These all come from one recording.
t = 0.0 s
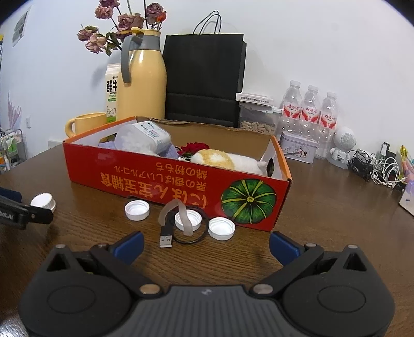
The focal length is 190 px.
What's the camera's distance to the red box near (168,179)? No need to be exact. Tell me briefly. The depth of the red box near (168,179) is 21 cm.
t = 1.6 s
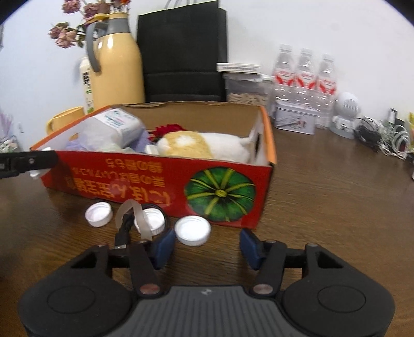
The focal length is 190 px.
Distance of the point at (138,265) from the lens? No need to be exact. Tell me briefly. The depth at the point at (138,265) is 7 cm.
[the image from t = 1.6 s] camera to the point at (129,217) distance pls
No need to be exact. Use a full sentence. The camera is separated from the point at (129,217) by 16 cm.
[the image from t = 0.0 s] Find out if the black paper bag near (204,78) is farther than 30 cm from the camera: yep
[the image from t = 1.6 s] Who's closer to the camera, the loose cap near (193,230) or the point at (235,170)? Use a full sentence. Looking at the loose cap near (193,230) and the point at (235,170), the camera sits closer to the point at (235,170).
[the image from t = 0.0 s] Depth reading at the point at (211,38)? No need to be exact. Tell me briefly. The depth at the point at (211,38) is 43 cm.
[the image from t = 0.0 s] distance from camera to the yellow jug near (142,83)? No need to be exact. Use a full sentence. The picture puts the yellow jug near (142,83) at a depth of 40 cm.
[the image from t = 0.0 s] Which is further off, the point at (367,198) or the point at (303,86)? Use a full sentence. Of the point at (367,198) and the point at (303,86), the more distant from the viewpoint is the point at (303,86).
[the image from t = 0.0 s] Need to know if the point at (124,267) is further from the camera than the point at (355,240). nope
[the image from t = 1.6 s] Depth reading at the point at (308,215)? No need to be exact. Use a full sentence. The distance between the lens and the point at (308,215) is 19 cm.
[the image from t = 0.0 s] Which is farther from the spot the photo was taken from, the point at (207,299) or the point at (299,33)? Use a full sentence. Ranking the point at (207,299) and the point at (299,33) by depth, the farther comes out as the point at (299,33).
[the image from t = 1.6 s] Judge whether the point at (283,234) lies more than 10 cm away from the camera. yep
